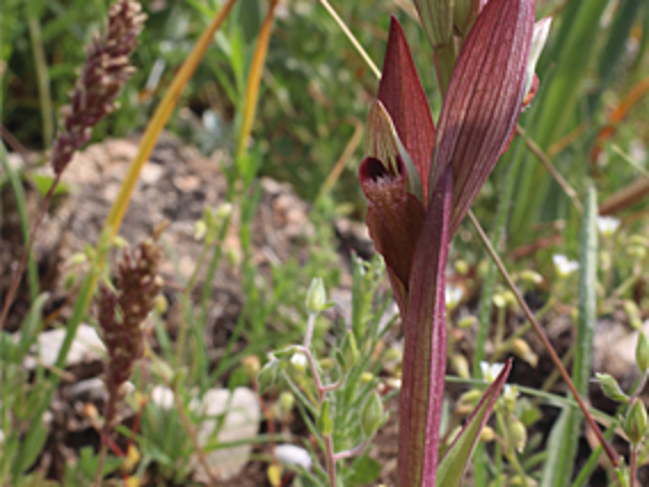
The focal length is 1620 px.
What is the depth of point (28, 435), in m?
0.305
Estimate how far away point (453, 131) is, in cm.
20.4
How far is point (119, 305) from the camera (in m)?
0.243
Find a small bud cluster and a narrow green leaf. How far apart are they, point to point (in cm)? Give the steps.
Small bud cluster: at (126, 316), depth ≈ 24.2 cm
Narrow green leaf: at (556, 453), depth ≈ 28.8 cm
Difference in the image plane ≈ 7.3 cm
Depth difference = 28.8 − 24.2 = 4.6 cm
Distance = √(difference in the image plane² + depth difference²) = √(7.3² + 4.6²) = 8.6 cm
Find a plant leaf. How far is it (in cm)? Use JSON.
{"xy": [423, 414], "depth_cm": 20.8}
